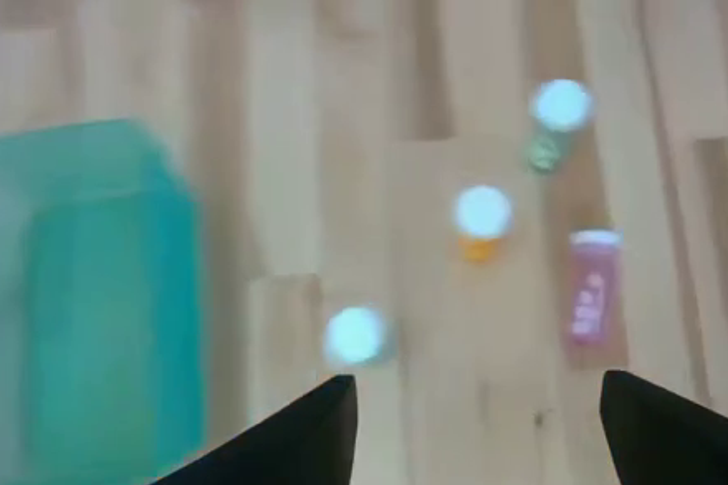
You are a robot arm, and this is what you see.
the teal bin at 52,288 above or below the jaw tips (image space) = above
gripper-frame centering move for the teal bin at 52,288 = 0.242m to the left, then 0.048m down
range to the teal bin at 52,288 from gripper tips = 0.326m
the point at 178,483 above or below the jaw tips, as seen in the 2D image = below
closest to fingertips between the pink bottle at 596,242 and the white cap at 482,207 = the white cap
